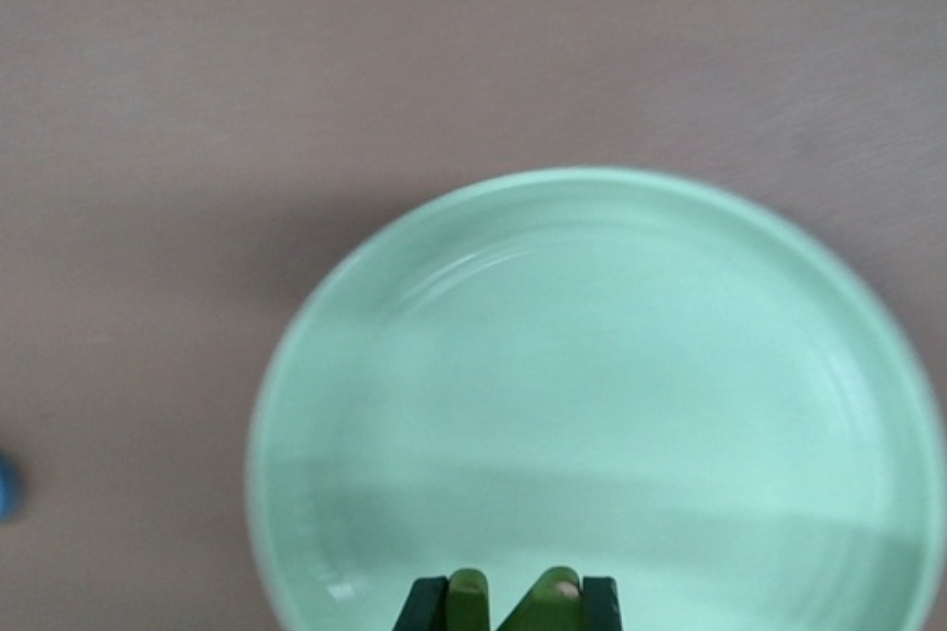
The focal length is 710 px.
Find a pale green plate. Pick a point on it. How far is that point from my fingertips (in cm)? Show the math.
Where the fingertips would meet: at (513, 615), depth ≈ 16.4 cm
Pale green plate: at (598, 372), depth ≈ 21.5 cm
Forward = object depth - fingertip depth = 21.5 - 16.4 = 5.1 cm
Right of the fingertips ≈ 2.3 cm
Down from the fingertips ≈ -5.5 cm
Straight-line distance = √(forward² + right² + down²) = √(5.1² + 2.3² + (-5.5)²) = 7.8 cm
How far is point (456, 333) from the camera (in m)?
0.216
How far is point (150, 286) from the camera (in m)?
0.229
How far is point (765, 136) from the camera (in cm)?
19.8
